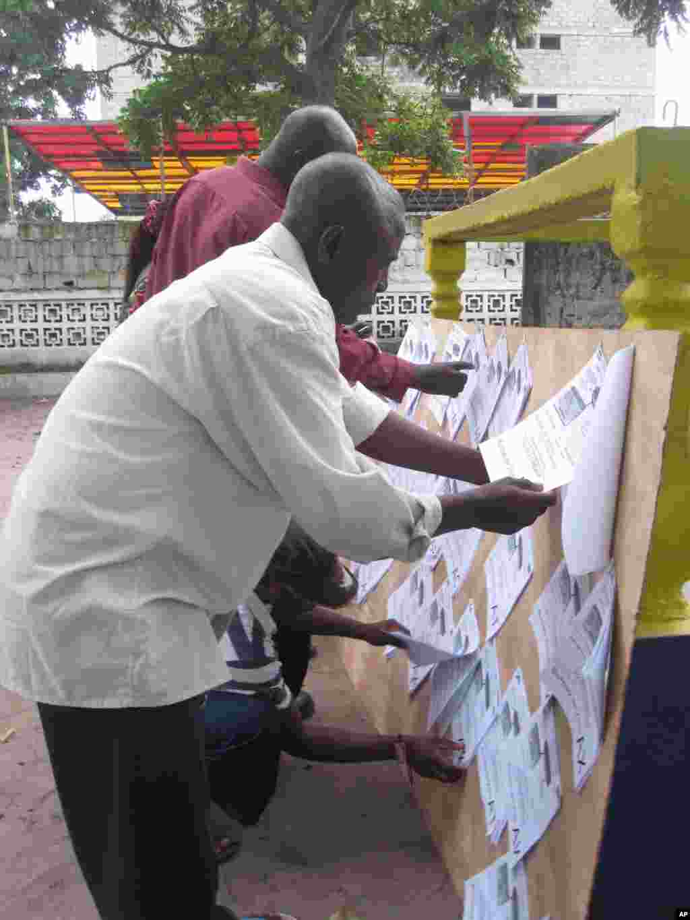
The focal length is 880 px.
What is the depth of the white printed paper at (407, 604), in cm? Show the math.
Edge pixels: (419, 561), (406, 628)
Actual size ≈ 17.8 cm
Size in pixels = sqrt((419 - 406)^2 + (628 - 561)^2) = 68 px
Depth = focal length * actual size / size in pixels = 880 * 17.8 / 68 = 230.4 cm
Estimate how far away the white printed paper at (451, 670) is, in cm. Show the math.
Edge pixels: (476, 619), (428, 723)
Actual size ≈ 24.2 cm
Size in pixels = sqrt((476 - 428)^2 + (723 - 619)^2) = 115 px
Depth = focal length * actual size / size in pixels = 880 * 24.2 / 115 = 185.2 cm
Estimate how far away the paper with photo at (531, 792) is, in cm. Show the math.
Edge pixels: (539, 711), (531, 850)
Actual size ≈ 22.0 cm
Size in pixels = sqrt((539 - 531)^2 + (850 - 711)^2) = 139 px
Depth = focal length * actual size / size in pixels = 880 * 22.0 / 139 = 139.3 cm
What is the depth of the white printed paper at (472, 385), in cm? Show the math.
Edge pixels: (480, 328), (453, 438)
Actual size ≈ 26.9 cm
Size in pixels = sqrt((480 - 453)^2 + (438 - 328)^2) = 113 px
Depth = focal length * actual size / size in pixels = 880 * 26.9 / 113 = 209.5 cm
